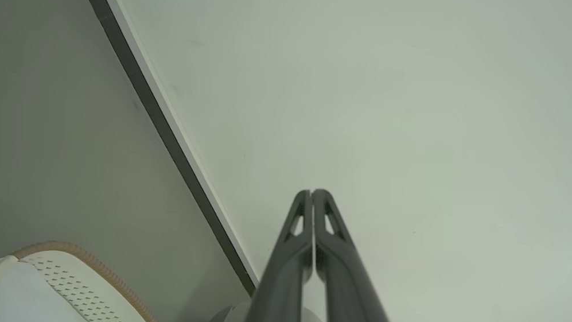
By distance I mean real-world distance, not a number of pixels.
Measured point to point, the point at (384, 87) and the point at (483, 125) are 24 cm apart.
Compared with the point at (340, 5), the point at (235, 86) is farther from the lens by 11 cm.
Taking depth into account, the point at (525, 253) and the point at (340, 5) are 81 cm apart.
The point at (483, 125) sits 60 cm from the camera.
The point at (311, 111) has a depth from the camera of 66 cm.
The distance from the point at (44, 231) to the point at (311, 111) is 54 cm.
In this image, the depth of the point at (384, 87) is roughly 60 cm.
